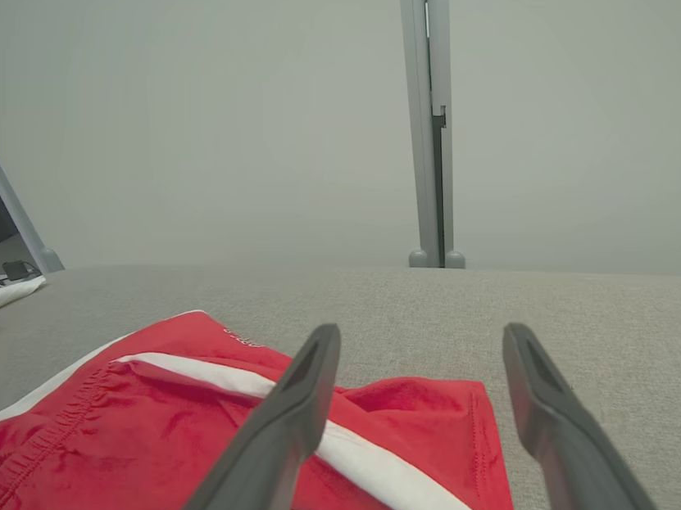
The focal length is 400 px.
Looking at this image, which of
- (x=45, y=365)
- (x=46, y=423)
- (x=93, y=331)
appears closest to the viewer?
(x=46, y=423)

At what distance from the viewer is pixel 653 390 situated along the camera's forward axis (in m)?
0.235

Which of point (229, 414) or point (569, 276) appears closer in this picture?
point (229, 414)

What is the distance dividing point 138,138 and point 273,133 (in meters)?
0.300

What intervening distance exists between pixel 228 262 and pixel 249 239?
8.0 centimetres

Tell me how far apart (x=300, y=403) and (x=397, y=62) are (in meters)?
0.690

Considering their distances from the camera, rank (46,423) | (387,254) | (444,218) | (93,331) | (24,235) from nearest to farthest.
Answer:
(46,423) < (93,331) < (444,218) < (387,254) < (24,235)

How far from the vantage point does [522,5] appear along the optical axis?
573 mm

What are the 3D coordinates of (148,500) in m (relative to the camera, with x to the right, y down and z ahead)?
(-0.101, 0.129, 0.218)

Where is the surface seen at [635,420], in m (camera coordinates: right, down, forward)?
(0.185, 0.104, 0.218)

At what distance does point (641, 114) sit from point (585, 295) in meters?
0.392

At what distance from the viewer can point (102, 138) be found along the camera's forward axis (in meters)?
0.945

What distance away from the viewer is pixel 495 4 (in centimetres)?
58.6

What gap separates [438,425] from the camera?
8.56 inches

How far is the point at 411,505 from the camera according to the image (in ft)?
0.555

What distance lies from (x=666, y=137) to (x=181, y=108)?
845mm

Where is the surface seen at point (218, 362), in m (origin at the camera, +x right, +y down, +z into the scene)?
(-0.082, 0.074, 0.288)

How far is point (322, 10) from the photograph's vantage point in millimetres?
682

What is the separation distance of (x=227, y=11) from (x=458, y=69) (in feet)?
1.281

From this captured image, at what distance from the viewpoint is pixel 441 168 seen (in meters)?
0.733

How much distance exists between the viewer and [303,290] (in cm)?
45.3

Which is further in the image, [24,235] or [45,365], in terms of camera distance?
[24,235]

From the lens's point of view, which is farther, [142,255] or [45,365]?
[142,255]
